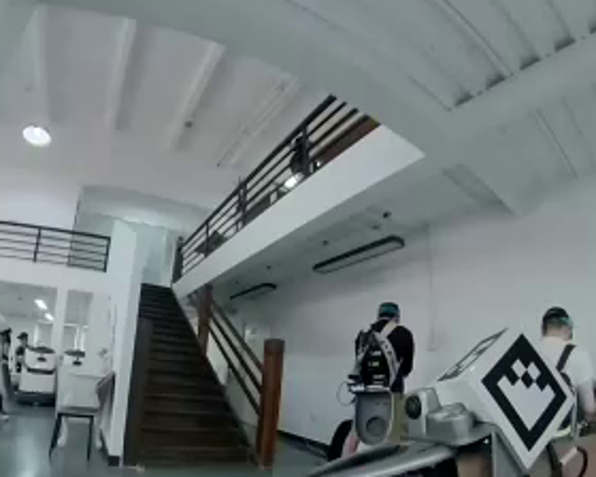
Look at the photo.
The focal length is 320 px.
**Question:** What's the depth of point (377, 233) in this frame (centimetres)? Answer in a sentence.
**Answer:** The estimated depth of point (377, 233) from the camera is 388.1 centimetres.

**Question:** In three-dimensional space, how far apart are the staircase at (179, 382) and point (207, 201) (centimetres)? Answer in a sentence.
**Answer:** The real-world distance between the staircase at (179, 382) and point (207, 201) is approximately 428.6 centimetres.

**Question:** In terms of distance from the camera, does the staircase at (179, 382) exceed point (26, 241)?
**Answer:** No

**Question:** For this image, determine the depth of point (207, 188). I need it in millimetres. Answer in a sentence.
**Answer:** Point (207, 188) appears at a camera distance of 6824 millimetres.

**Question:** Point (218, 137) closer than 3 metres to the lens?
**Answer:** No

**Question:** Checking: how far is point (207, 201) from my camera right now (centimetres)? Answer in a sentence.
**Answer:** Measured from the camera, point (207, 201) is 672.5 centimetres away.

